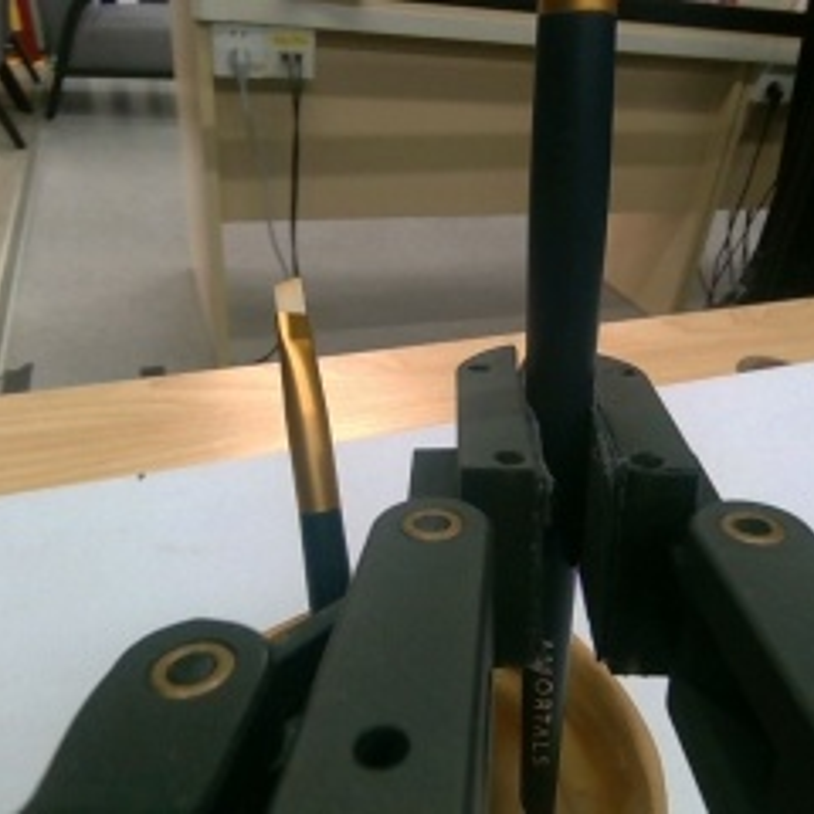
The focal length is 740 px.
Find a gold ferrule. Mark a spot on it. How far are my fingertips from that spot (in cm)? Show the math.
Where the fingertips would meet: at (536, 420), depth ≈ 11.2 cm
Gold ferrule: at (303, 401), depth ≈ 12.7 cm
Ahead = object depth − fingertip depth = 12.7 − 11.2 = 1.5 cm
Right of the fingertips ≈ -3.9 cm
Down from the fingertips ≈ -0.3 cm
Total distance = √(ahead² + right² + down²) = √(1.5² + (-3.9)² + (-0.3)²) = 4.2 cm
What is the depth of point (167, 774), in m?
0.048
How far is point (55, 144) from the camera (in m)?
2.835
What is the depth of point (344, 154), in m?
1.431
